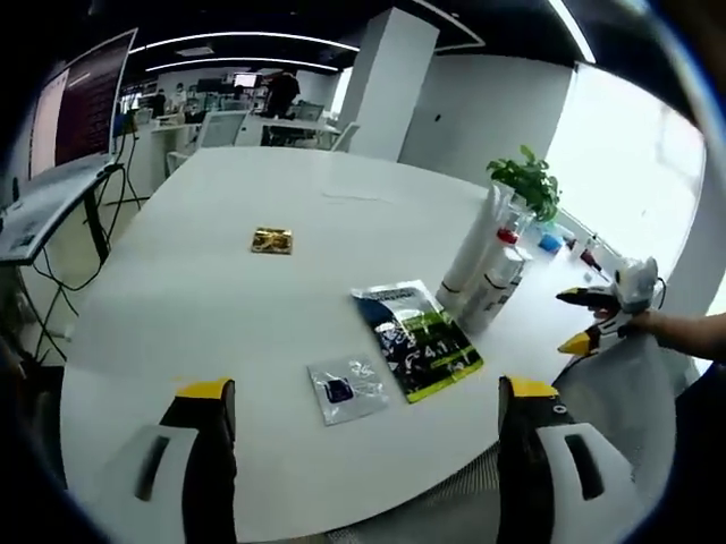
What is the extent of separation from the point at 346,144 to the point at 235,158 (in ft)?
4.792

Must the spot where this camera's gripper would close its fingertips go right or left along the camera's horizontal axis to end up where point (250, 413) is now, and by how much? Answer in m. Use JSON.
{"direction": "left", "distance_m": 0.095}

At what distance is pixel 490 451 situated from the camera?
0.540ft

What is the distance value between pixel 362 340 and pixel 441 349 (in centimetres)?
9.5

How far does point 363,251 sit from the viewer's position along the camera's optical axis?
1.297ft

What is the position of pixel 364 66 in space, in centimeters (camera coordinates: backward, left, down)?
(-222.0, 3.8, -260.4)

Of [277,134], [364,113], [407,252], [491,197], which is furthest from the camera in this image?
[364,113]

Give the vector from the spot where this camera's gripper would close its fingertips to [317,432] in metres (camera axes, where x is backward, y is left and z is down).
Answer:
(-0.036, 0.039, 0.081)

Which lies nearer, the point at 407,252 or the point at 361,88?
the point at 407,252

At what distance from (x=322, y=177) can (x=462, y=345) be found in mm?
604

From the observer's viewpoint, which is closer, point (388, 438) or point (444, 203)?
point (388, 438)

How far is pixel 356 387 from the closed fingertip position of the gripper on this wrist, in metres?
0.099

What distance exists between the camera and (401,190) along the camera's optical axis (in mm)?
757

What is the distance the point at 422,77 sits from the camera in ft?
7.638

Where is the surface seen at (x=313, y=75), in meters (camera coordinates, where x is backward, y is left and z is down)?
(-3.794, 1.166, -4.223)

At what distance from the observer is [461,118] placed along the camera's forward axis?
8.566ft

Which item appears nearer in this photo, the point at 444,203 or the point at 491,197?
the point at 491,197

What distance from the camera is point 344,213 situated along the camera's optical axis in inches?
19.51

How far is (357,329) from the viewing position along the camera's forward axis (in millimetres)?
262

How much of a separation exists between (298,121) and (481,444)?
3073 millimetres

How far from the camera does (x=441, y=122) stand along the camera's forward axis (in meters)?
2.895

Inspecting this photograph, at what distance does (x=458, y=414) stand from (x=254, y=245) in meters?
0.348

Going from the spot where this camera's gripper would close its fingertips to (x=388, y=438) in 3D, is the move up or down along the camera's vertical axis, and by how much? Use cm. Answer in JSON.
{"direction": "down", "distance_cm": 9.3}

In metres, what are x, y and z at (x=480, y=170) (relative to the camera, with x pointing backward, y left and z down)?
(-2.552, -1.397, -1.245)

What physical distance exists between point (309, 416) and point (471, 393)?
0.171 m

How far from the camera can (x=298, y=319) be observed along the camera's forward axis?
0.825ft

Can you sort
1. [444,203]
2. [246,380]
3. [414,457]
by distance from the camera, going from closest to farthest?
[414,457] < [246,380] < [444,203]
